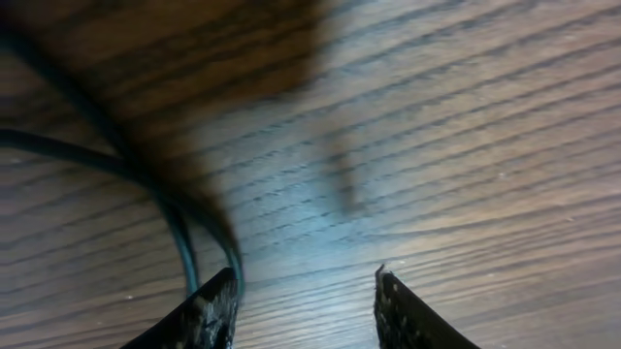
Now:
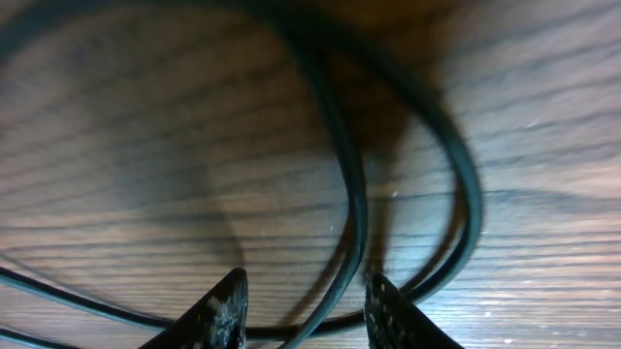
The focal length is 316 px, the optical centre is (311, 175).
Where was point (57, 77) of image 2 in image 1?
out of view
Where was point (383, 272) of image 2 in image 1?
on the gripper
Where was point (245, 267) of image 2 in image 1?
on the gripper
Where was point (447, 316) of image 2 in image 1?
out of view
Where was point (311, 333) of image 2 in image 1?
out of view
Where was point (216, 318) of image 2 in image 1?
on the gripper
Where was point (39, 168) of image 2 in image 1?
out of view
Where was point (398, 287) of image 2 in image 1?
on the gripper
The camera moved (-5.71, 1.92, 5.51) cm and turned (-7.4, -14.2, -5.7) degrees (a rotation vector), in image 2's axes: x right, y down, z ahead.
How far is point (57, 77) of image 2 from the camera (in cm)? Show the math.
In image 1: out of view, so can't triangulate
Estimated depth ≈ 6.5 cm
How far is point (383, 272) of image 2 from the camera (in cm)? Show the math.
In image 1: it moves with the camera, so can't triangulate
Estimated depth ≈ 9.7 cm
